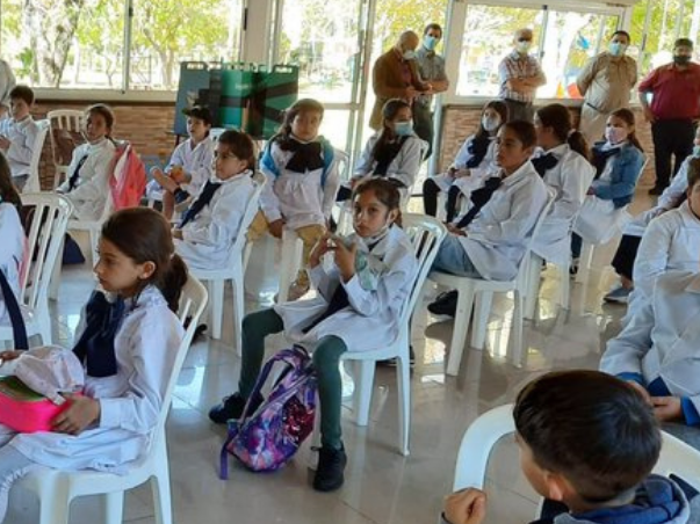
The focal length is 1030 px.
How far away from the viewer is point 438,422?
3.72 meters

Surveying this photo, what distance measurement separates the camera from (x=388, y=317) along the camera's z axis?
10.8 feet

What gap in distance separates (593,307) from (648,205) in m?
3.90

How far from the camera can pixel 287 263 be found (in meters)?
5.00

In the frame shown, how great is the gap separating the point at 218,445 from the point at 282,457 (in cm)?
27

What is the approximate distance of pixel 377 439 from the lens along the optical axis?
11.5 ft

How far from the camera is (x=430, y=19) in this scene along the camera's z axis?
8.79 m

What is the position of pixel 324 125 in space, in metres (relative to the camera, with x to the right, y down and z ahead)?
(-0.21, -1.13, 8.54)

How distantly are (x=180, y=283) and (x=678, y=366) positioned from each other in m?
1.22

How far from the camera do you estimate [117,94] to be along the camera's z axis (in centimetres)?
734

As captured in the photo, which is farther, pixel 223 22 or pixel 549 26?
pixel 549 26

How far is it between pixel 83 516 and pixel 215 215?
171 cm

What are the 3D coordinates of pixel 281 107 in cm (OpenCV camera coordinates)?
(-46, -105, 695)

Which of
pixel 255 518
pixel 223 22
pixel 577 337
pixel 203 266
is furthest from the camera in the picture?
pixel 223 22

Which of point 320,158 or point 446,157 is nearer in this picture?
point 320,158

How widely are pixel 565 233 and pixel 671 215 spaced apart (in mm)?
1159

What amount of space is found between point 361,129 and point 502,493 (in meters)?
5.88

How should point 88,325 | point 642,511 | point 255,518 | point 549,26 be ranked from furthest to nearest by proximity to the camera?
1. point 549,26
2. point 255,518
3. point 88,325
4. point 642,511

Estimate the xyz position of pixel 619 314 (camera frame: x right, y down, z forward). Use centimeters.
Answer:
(140, 28, 549)

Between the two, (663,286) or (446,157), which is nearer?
(663,286)

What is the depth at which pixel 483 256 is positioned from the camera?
4.25 m

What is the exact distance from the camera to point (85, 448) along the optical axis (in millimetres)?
2197

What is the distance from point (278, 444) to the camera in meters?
3.13
